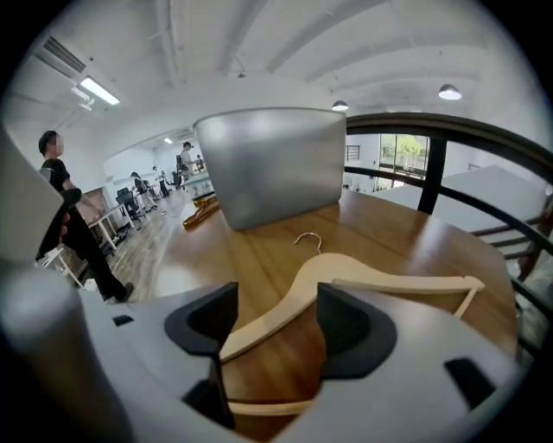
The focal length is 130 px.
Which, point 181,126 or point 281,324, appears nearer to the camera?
point 281,324

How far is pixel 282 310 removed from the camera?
124 mm

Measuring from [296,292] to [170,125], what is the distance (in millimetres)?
4480

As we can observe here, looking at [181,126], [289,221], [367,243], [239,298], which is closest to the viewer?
[239,298]

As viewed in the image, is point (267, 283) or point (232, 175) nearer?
point (267, 283)

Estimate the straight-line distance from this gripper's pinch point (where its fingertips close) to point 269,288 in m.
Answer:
0.066

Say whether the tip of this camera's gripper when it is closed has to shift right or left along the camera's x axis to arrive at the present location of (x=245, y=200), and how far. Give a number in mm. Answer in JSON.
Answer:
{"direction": "left", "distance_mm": 54}

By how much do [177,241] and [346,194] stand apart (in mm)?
534

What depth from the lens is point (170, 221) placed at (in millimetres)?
2372

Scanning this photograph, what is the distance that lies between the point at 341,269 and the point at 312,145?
0.234m

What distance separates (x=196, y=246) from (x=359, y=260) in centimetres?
32.3

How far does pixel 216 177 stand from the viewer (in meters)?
0.225

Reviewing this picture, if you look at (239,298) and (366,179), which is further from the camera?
(366,179)

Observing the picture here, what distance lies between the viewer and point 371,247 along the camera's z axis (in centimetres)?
19.1

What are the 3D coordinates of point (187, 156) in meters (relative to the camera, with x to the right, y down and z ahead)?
(-2.341, -1.596, 2.799)

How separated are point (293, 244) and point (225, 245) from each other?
0.138 meters

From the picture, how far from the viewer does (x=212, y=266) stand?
8.10 inches

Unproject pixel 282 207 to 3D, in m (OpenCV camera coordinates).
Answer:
(0.014, -0.022, 0.284)

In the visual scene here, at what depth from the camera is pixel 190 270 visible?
20.0 centimetres

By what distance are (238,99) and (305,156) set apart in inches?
175.29

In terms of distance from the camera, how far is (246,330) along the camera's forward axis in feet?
0.348

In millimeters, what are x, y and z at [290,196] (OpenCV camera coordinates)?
(30, -45, 278)

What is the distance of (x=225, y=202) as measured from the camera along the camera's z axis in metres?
0.248

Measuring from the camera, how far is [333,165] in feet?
0.919

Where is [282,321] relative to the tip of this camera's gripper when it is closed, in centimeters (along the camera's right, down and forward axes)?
(1.3, 5.4, 0.6)

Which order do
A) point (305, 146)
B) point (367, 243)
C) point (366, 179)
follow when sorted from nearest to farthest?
point (367, 243)
point (305, 146)
point (366, 179)

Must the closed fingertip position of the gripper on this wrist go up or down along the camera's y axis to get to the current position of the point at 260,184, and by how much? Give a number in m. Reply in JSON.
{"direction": "up", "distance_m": 0.116}
